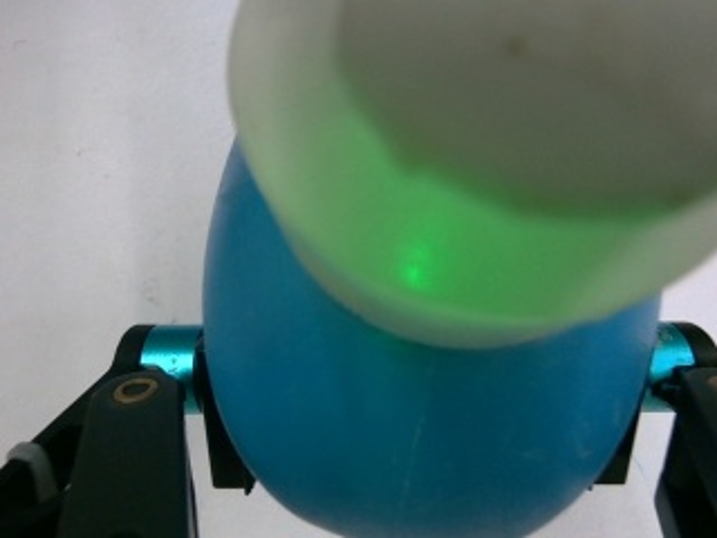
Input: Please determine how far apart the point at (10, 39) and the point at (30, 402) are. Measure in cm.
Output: 20 cm
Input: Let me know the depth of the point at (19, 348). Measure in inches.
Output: 8 in
